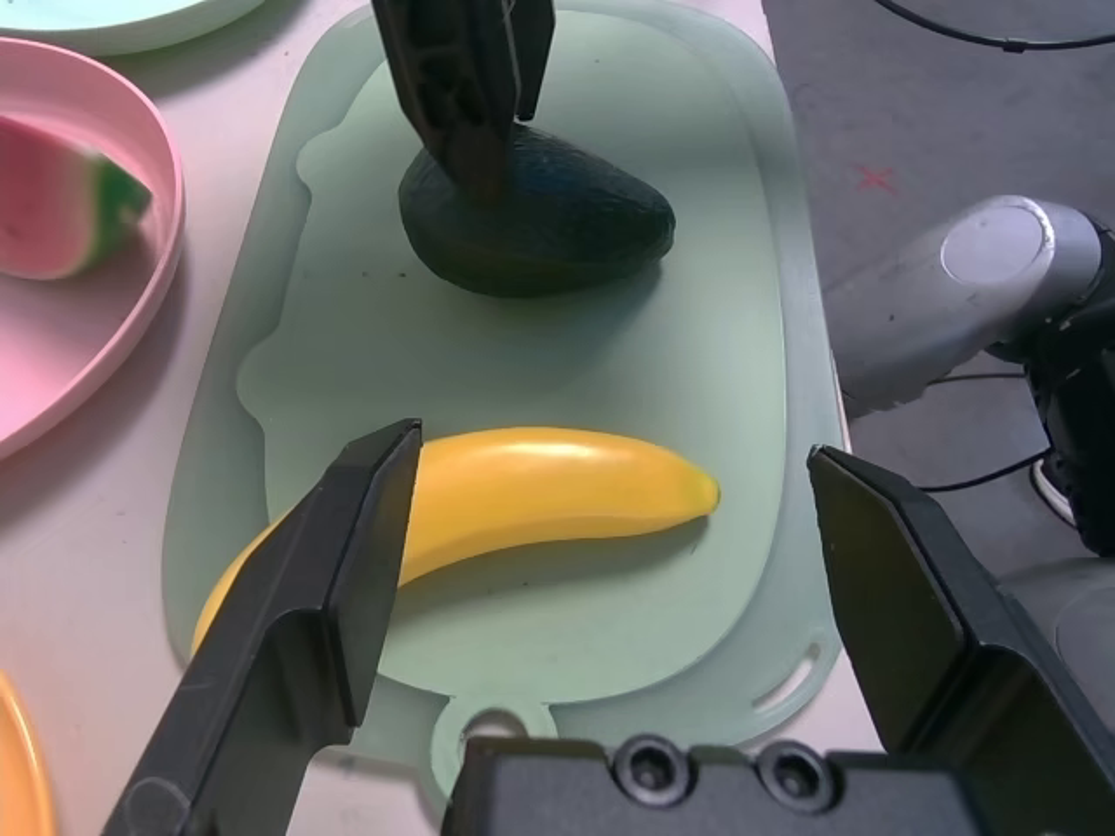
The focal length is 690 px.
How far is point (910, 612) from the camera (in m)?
0.088
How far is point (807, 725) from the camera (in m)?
0.192
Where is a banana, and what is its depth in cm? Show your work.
Position in the image: (493, 488)
Opposite edges: (536, 429), (559, 538)
Size in the image = √((559 - 536)² + (538 - 429)²) = 111 px
Actual size ≈ 3.1 cm
Depth = focal length × actual size / size in the image = 690 × 3.1 / 111 = 19.3 cm
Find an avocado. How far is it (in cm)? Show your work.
Position in the image: (575, 225)
Opposite edges: (410, 239), (646, 184)
Size in the image = √((646 - 410)² + (239 - 184)²) = 242 px
Actual size ≈ 7.9 cm
Depth = focal length × actual size / size in the image = 690 × 7.9 / 242 = 22.5 cm
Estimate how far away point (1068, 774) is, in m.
0.067
